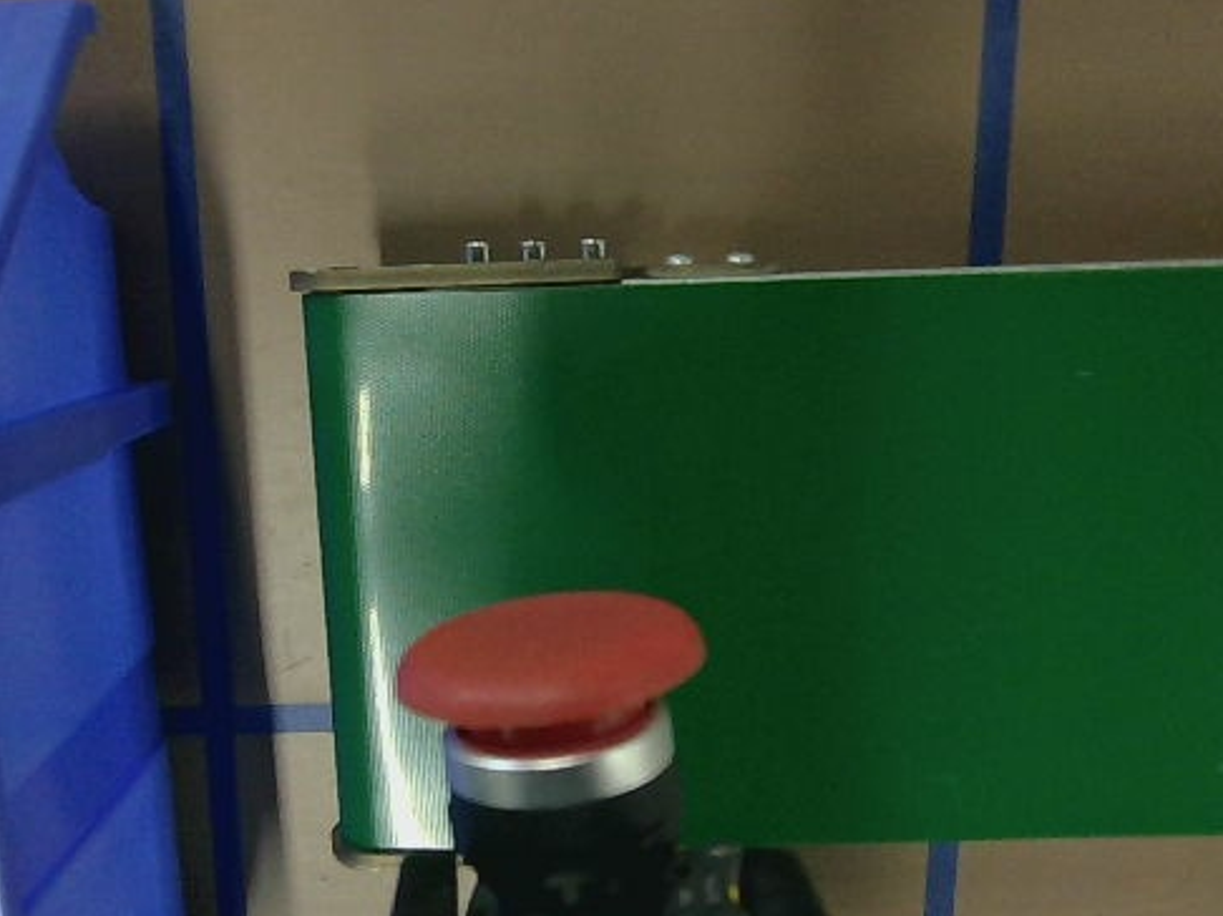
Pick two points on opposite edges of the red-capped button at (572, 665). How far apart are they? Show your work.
Physical span ≈ 3.6 cm
Edge pixels: (401, 665), (700, 665)
Apparent span = 700 − 401 = 299 px
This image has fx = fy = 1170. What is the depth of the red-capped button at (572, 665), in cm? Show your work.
Depth = focal length × physical span ÷ apparent span = 1170 × 3.6 ÷ 299 = 14.1 cm
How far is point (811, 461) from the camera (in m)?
0.29
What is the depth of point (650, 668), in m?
0.14
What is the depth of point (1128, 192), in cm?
34.4
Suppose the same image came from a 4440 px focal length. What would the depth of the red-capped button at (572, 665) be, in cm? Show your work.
Depth = focal length × physical span ÷ apparent span = 4440 × 3.6 ÷ 299 = 53.5 cm
